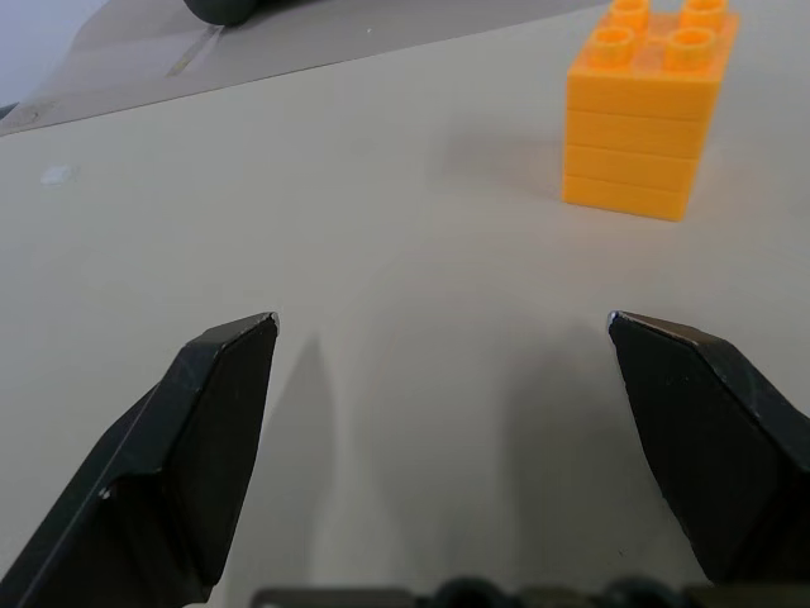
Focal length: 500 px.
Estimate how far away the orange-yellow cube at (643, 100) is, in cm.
11.1
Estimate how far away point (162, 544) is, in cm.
6.2
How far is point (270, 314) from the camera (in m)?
0.100
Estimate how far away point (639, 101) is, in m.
0.114
